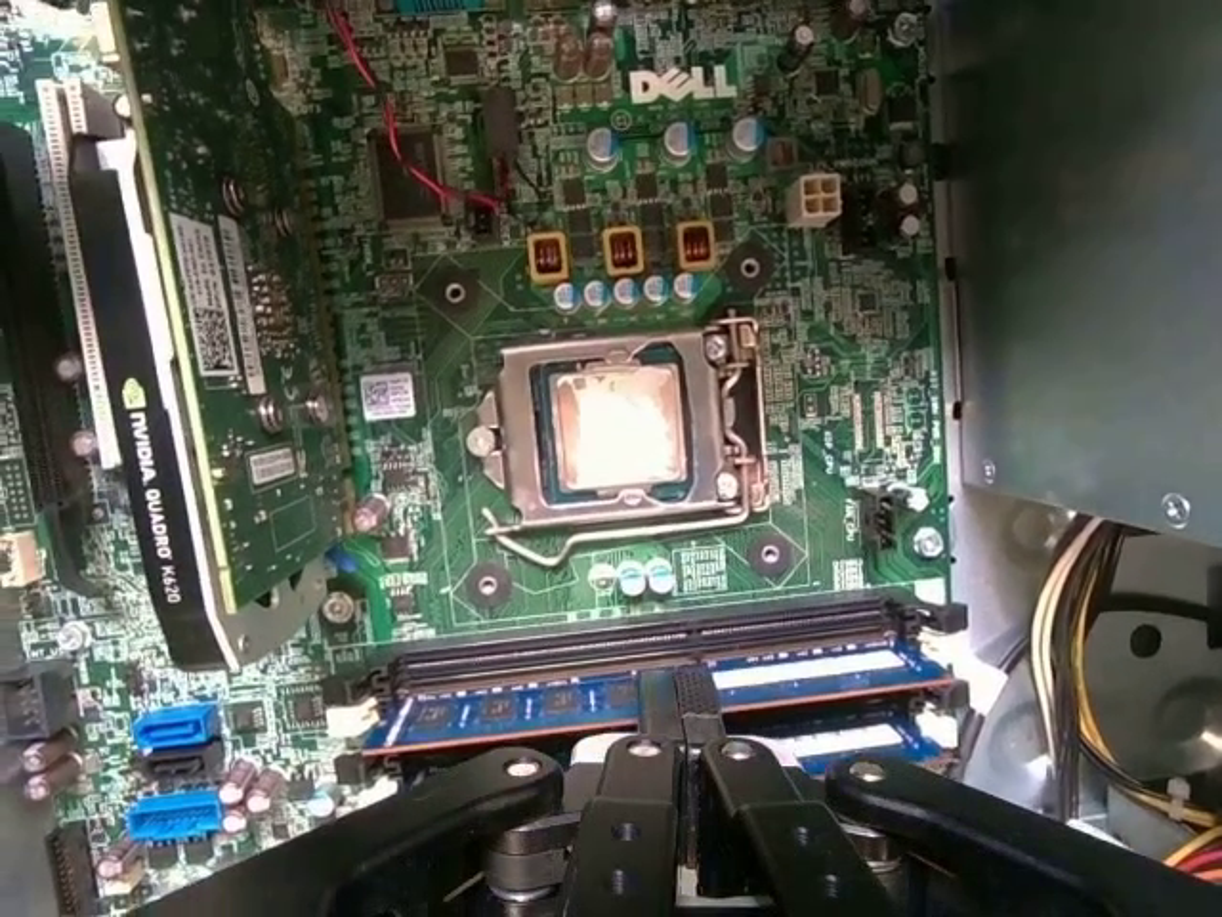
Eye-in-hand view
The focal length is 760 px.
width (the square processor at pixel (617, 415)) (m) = 0.03
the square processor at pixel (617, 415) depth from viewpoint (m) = 0.19
